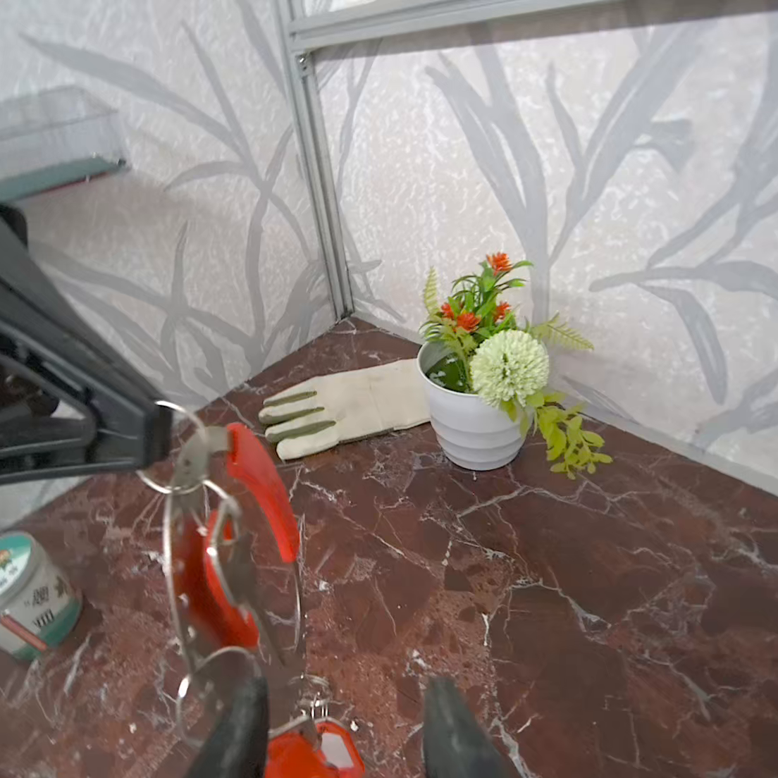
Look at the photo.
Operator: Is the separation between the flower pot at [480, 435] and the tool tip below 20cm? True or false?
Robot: false
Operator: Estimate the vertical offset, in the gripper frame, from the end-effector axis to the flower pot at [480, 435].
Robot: 14.1cm down
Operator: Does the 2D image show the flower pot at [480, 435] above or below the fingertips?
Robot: above
